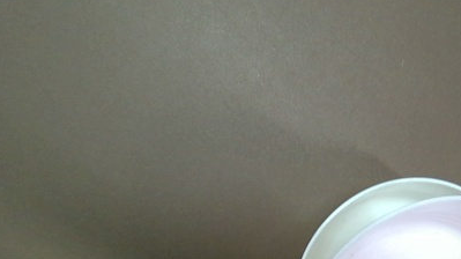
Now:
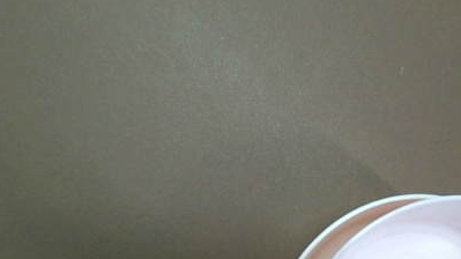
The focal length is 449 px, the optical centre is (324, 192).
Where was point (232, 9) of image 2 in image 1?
[249, 15]
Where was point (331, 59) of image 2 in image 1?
[338, 56]
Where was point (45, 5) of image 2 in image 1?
[86, 21]
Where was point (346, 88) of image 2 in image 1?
[352, 81]
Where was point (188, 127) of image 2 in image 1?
[216, 123]
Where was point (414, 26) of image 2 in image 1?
[412, 21]
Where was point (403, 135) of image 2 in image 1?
[405, 121]
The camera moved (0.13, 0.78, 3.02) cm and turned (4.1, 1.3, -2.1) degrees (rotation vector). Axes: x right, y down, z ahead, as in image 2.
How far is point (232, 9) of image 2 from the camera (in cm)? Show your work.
Match in image 1: (249, 15)
Lens distortion: small
Without the rotation = (249, 15) rotated by (-4.1, -1.3, 2.1) degrees = (246, 48)
Shift in y = 48 - 9 = 39 px
Pixels from centre = 48 - 192 = -144 px
Depth = (focal length * move down - pixels from centre * move ahead) / shift = (449 * 0.78 - (-144) * 3.02) / 39 = (350.22 - (-434.88)) / 39 = 785.1 / 39 = 20.1 cm
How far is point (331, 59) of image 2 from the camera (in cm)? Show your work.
Match in image 1: (338, 56)
Lens distortion: small
Without the rotation = (338, 56) rotated by (-4.1, -1.3, 2.1) degrees = (332, 91)
Shift in y = 91 - 59 = 32 px
Pixels from centre = 91 - 192 = -101 px
Depth = (focal length * move down - pixels from centre * move ahead) / shift = (449 * 0.78 - (-101) * 3.02) / 32 = (350.22 - (-305.02)) / 32 = 655.24 / 32 = 20.5 cm
